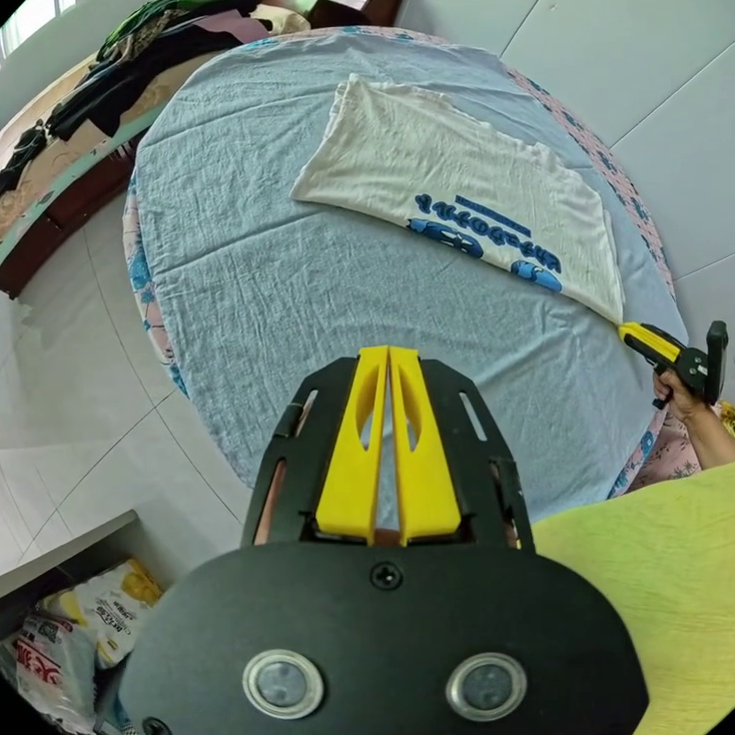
Depth reading at pixel (192, 437)? Tell me briefly.
Answer:
It's about 1.020 meters away.
I'd like the distance from the camera to pixel (411, 307). Tell me briefly.
Answer:
Looks like 0.330 meters.
From where the camera stands, is pixel (599, 480) or pixel (569, 165) closer? Tell me briefly.
Answer:
Going with pixel (599, 480).
Report the depth value at pixel (263, 194). Tell me briefly.
Answer:
Maybe 0.317 meters.
